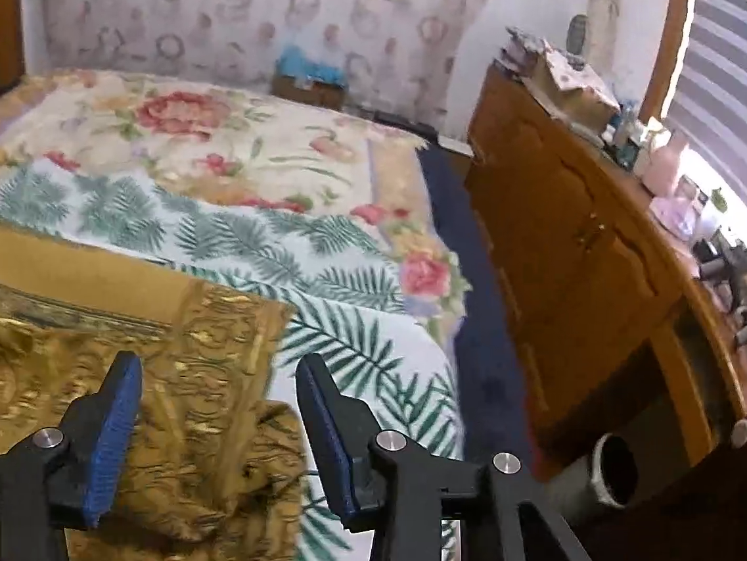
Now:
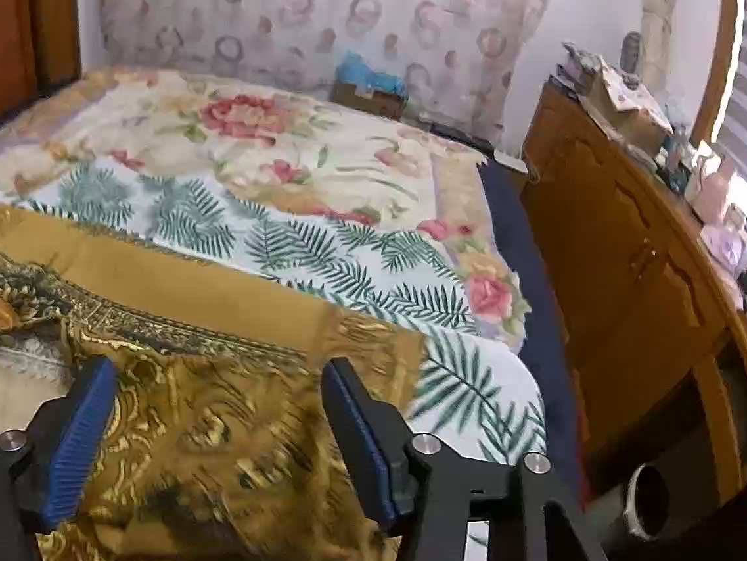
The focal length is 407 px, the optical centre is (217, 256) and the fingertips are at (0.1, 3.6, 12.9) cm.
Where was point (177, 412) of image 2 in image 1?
[55, 381]
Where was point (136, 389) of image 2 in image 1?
[23, 361]
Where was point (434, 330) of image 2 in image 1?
[329, 305]
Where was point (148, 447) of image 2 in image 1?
[33, 413]
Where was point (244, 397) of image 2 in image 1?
[102, 362]
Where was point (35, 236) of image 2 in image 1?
out of view
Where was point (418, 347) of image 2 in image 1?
[281, 317]
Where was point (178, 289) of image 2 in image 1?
[64, 273]
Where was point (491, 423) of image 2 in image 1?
[390, 394]
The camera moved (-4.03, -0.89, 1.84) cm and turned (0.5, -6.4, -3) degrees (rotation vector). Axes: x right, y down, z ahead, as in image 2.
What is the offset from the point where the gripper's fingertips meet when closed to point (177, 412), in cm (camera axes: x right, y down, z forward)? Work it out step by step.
In image 1: (55, 381)
Lens distortion: too large to triangulate
Depth ≈ 15.3 cm
Right of the camera ≈ -1.6 cm
Down from the camera ≈ 6.2 cm
From the fingertips = (right, down, depth) − fingertips = (-1.6, 6.2, 15.3) − (0.1, 3.6, 12.9) = (-1.7, 2.6, 2.4) cm
Between the fingers? no
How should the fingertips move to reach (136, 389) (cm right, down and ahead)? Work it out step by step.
In image 1: (23, 361)
Lens distortion: too large to triangulate
Depth ≈ 16.2 cm
Right of the camera ≈ -3.4 cm
Down from the camera ≈ 5.6 cm
From the fingertips = (right, down, depth) − fingertips = (-3.4, 5.6, 16.2) − (0.1, 3.6, 12.9) = (-3.5, 2.0, 3.3) cm
Between the fingers? no
